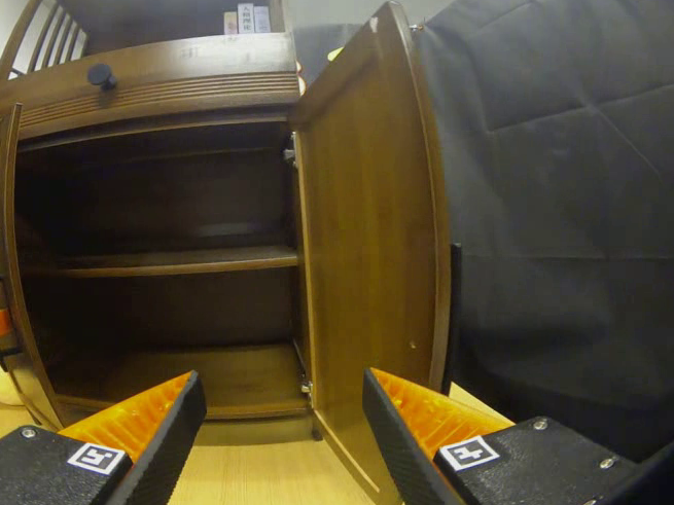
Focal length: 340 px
the spot at pixel x=506, y=31 distance to camera:
0.636 m
shoe cabinet position in the image:
x=156, y=82
camera-to-spot at pixel x=361, y=99 distance:
0.228 m
pixel of the round dark knob:
x=100, y=74
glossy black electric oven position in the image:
Not in view
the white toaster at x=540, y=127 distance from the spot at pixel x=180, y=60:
Not in the image
